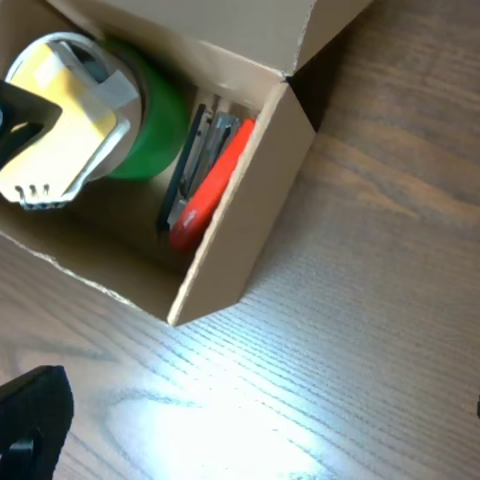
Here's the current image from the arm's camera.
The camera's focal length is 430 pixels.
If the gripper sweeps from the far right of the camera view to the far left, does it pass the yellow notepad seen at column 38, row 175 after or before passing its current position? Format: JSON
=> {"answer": "after"}
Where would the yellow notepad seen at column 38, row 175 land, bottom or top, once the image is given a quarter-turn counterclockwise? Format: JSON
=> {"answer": "bottom"}
